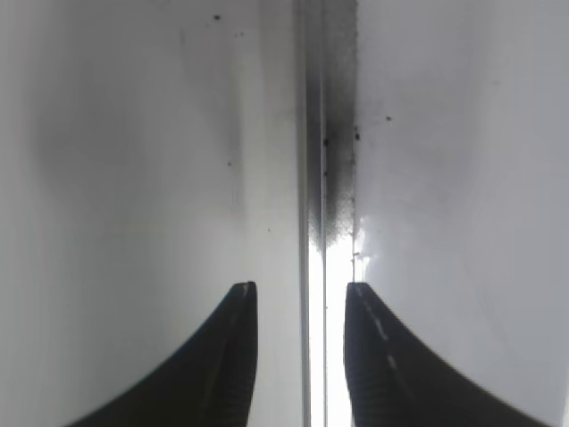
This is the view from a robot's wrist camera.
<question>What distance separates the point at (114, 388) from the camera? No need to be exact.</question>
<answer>19 cm</answer>
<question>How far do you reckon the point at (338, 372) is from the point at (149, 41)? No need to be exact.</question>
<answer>15 cm</answer>
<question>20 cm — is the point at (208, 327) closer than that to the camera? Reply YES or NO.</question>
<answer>YES</answer>
